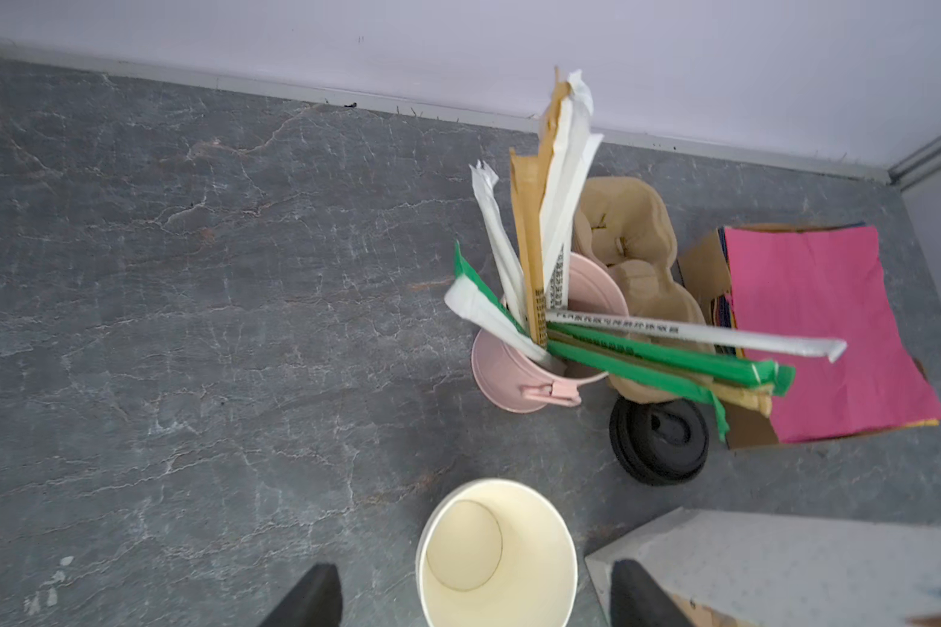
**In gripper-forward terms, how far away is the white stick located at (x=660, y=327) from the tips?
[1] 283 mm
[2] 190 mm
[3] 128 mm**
2

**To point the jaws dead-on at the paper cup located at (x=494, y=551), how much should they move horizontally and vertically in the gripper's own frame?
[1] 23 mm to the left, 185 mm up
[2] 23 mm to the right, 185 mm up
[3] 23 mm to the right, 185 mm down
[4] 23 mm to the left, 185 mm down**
3

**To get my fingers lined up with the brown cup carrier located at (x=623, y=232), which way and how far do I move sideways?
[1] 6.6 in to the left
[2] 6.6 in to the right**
2

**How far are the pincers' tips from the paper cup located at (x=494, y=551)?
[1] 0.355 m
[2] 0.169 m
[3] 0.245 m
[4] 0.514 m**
3

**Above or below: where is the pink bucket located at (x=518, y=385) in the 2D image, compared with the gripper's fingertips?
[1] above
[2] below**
1

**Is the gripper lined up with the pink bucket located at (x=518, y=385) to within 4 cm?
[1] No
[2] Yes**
1

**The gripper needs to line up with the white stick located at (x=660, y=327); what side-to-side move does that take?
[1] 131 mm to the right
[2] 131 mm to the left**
1

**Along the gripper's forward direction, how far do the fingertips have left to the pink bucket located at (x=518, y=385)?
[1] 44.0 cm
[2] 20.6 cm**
2

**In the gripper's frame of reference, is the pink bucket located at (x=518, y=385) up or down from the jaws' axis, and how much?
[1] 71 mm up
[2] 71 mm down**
2

